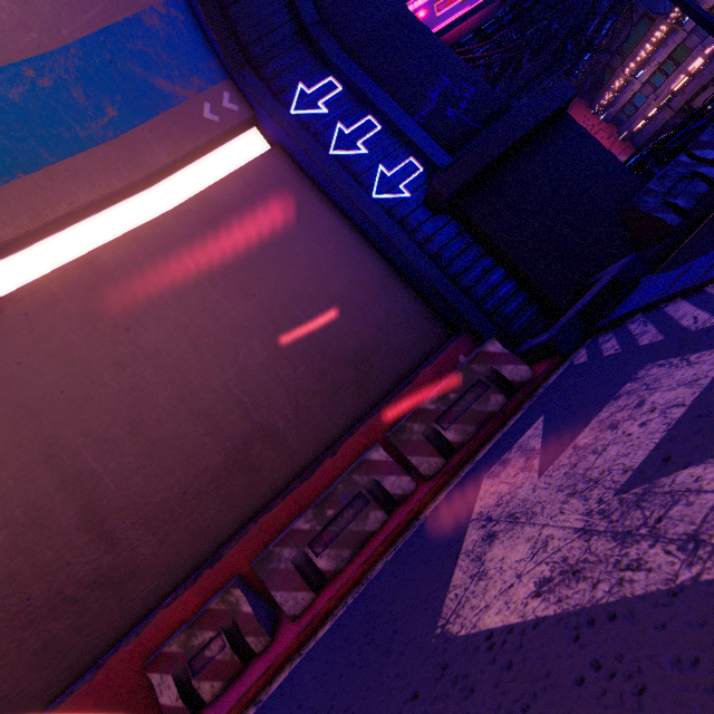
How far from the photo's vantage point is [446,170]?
7926mm

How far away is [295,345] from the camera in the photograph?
7.61 meters

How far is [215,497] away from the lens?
6.49 metres

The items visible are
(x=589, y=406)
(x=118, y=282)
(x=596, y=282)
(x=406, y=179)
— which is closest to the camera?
(x=589, y=406)

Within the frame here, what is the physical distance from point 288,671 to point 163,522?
3503mm

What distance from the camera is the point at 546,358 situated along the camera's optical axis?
6078mm

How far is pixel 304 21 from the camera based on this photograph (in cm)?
831

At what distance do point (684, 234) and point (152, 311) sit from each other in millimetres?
10249

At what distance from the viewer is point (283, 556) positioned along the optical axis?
498 cm

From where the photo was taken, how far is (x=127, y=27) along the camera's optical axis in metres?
7.14

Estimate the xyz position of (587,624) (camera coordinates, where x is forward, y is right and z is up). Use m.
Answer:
(1.89, 1.22, -1.41)

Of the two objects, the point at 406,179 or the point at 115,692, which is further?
the point at 406,179

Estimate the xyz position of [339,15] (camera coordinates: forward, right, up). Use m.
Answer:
(8.77, -0.42, 8.40)

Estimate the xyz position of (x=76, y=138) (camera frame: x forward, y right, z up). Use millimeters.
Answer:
(7270, -5713, 4441)

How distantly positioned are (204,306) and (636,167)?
58.0 ft

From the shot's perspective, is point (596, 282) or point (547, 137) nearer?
point (596, 282)

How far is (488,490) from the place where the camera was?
4000 mm

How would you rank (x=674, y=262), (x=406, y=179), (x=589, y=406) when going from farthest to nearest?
(x=406, y=179)
(x=674, y=262)
(x=589, y=406)

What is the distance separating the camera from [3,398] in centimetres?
629

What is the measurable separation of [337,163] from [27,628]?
9.80m

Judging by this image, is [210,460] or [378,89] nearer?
[210,460]

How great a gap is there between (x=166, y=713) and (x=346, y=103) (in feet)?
37.4

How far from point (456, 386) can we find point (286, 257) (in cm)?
480
